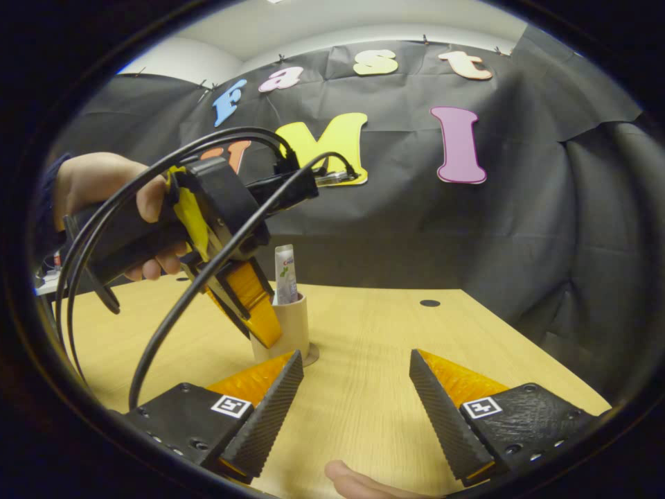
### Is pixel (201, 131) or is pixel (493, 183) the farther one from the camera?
pixel (201, 131)

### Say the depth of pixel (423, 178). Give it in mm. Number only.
566

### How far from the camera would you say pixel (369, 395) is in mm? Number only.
204

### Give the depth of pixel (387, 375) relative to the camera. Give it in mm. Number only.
243

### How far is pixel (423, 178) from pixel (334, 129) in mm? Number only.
360

